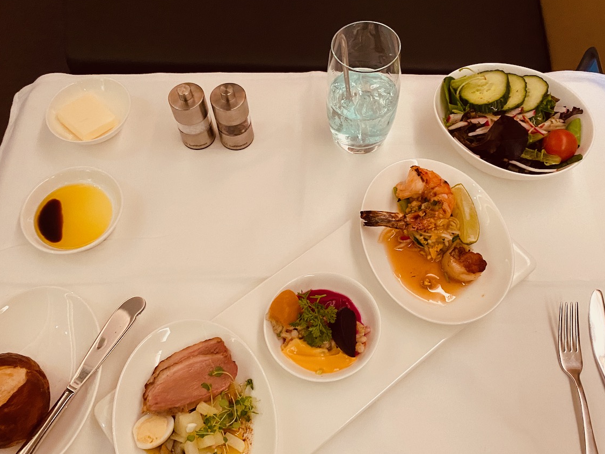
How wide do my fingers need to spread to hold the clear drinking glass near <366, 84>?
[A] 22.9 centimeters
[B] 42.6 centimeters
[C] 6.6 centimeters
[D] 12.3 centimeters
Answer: C
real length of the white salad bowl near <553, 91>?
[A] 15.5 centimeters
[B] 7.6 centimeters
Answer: A
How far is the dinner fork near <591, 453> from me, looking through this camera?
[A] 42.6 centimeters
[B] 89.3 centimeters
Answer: A
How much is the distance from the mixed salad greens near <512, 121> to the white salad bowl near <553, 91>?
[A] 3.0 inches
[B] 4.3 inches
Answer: A
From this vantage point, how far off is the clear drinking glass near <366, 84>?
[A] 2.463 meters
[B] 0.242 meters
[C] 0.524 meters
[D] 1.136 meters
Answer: C
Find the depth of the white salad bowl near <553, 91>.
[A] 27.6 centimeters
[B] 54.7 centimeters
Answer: B
